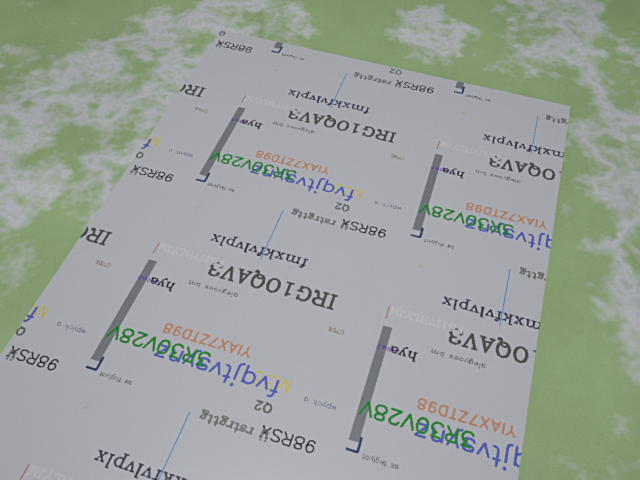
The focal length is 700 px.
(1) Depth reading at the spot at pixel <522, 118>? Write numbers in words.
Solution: Thirty-nine centimetres
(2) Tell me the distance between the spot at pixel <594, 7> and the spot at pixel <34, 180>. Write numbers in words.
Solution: Thirty-six centimetres
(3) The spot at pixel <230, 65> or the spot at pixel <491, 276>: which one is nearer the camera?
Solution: The spot at pixel <491, 276>
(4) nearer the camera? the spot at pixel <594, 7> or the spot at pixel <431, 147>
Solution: The spot at pixel <431, 147>
